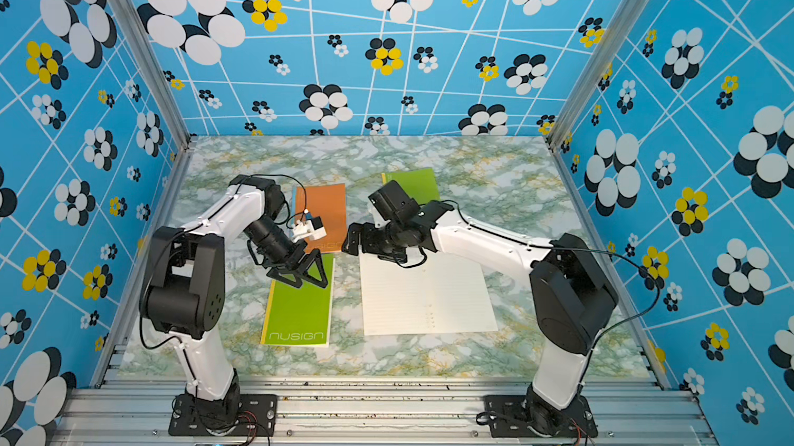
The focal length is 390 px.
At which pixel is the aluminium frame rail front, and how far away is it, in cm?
(172, 427), 74.0 cm
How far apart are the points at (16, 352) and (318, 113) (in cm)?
87.3
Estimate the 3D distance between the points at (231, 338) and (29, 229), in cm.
43.6
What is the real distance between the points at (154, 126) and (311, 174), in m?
0.46
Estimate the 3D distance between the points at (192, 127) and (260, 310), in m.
0.65
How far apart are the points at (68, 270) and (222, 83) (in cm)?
58.7
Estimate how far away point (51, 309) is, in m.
0.72
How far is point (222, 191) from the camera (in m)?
1.11
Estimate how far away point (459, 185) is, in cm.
111.9
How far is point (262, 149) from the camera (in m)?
1.21
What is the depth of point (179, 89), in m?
1.13
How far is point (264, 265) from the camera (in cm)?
79.9
